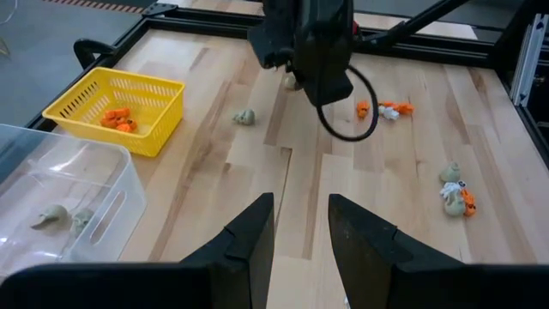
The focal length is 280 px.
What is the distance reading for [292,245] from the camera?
31.3 centimetres

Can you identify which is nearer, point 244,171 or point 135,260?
point 135,260

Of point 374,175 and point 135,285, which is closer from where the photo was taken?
point 135,285

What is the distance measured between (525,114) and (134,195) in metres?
0.60

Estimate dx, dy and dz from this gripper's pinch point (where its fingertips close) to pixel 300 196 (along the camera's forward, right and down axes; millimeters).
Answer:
(245, 20, 31)

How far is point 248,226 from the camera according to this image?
0.248ft

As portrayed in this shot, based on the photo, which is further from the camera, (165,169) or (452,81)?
(452,81)

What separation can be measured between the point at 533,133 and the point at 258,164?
434 mm

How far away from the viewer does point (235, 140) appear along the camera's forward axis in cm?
41.0

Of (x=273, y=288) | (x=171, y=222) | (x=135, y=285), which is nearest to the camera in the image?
(x=135, y=285)

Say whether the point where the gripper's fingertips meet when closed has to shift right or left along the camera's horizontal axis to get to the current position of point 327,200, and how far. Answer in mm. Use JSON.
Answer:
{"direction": "right", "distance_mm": 53}

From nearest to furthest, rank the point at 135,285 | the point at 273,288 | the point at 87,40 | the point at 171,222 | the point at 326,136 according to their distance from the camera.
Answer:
the point at 135,285
the point at 273,288
the point at 171,222
the point at 326,136
the point at 87,40

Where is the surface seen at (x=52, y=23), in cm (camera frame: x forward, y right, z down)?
(234.4, -191.2, -113.7)

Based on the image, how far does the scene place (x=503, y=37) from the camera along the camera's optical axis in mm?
504

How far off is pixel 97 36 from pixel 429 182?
8.822 feet

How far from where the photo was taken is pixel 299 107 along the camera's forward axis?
0.46 m

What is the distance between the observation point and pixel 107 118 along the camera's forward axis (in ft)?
1.34

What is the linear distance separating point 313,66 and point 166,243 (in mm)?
251

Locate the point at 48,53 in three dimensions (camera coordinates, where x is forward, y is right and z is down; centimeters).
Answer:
(206.5, -171.7, -77.7)

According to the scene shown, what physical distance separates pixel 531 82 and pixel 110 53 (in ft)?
2.46

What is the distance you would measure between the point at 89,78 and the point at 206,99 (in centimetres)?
17.1

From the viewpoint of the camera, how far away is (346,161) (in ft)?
1.28

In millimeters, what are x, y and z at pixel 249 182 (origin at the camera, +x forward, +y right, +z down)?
(365, -36, 33)

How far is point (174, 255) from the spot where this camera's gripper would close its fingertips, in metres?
0.25

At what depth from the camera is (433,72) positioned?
530mm

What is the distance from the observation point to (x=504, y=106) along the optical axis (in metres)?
0.47

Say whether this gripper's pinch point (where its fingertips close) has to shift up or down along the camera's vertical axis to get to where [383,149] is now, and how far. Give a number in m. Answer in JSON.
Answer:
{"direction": "up", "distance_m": 0.030}
